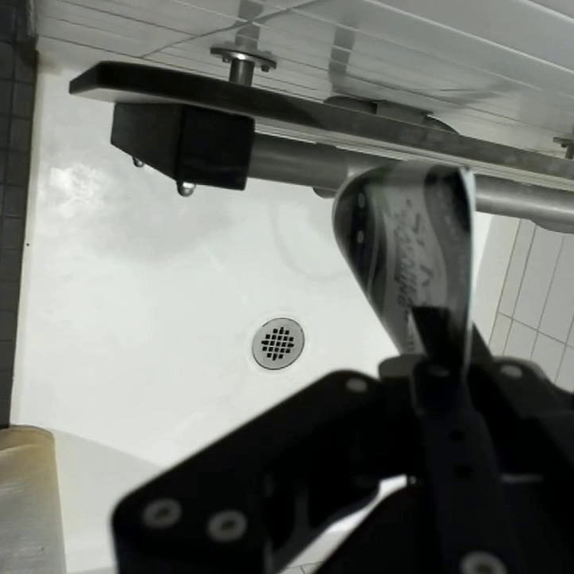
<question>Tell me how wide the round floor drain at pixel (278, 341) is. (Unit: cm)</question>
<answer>11.5 cm</answer>
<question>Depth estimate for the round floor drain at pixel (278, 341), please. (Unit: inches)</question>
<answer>49.3 in</answer>
